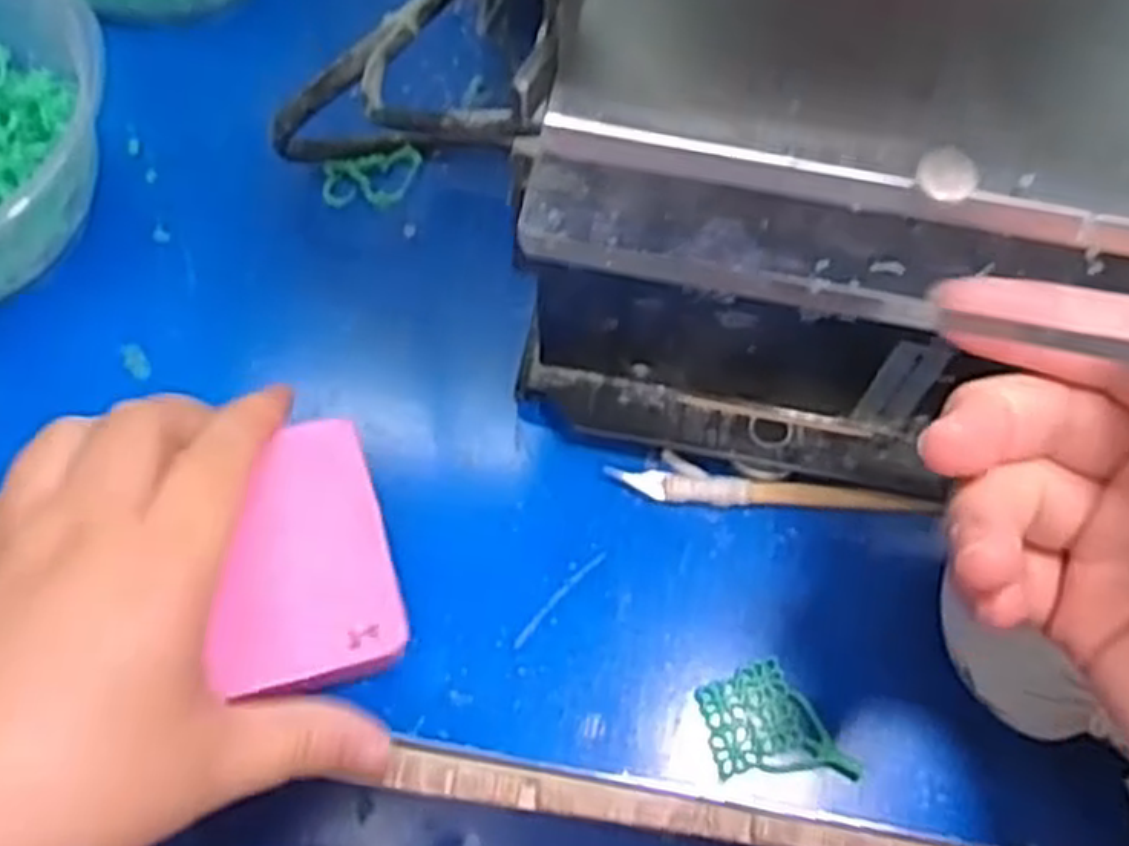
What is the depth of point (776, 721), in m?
0.307
